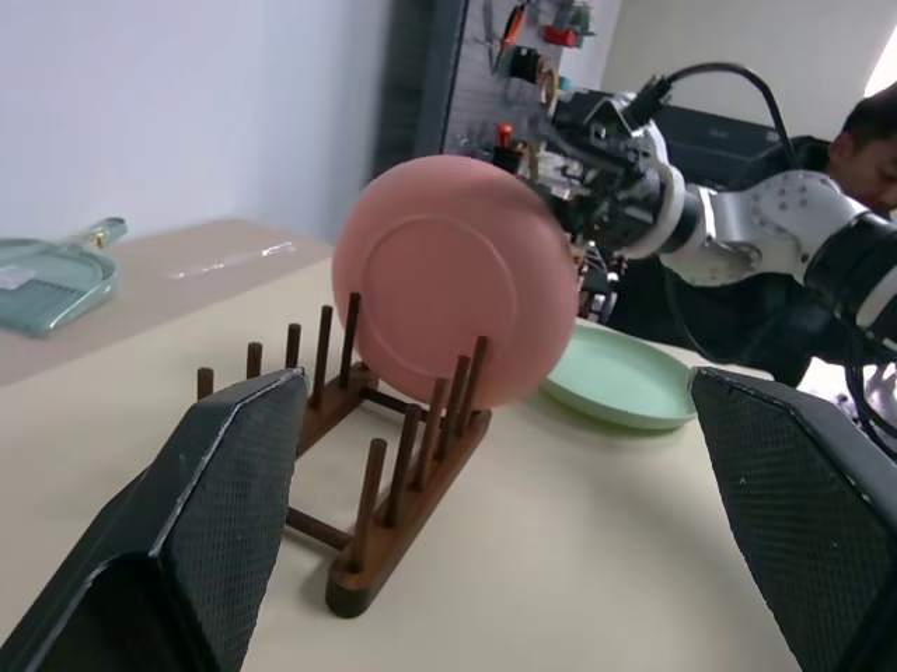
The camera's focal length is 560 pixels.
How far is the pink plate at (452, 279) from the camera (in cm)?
39.2
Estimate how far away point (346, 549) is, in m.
0.272
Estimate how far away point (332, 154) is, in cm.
102.8
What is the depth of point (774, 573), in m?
0.077
